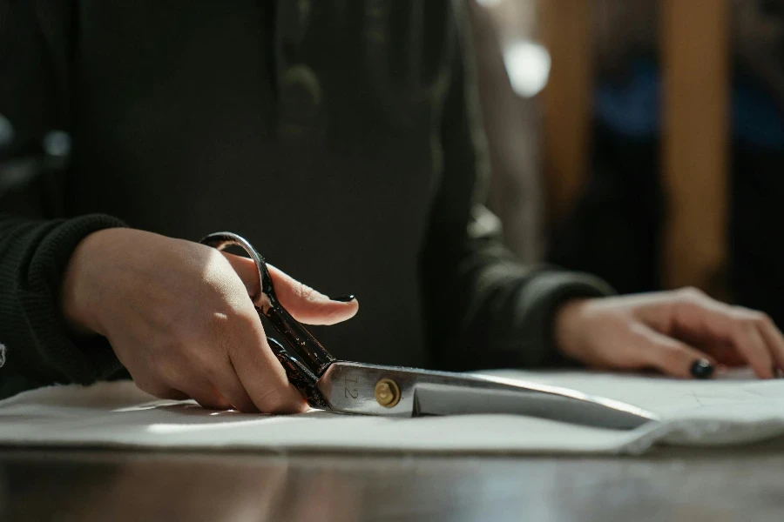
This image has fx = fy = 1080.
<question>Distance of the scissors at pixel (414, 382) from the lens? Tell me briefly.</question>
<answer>Close to 59.0 cm.</answer>
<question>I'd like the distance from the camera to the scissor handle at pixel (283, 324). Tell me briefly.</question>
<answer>Around 63.4 cm.</answer>
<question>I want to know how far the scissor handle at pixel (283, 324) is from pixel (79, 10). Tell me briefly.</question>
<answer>About 35.3 cm apart.</answer>
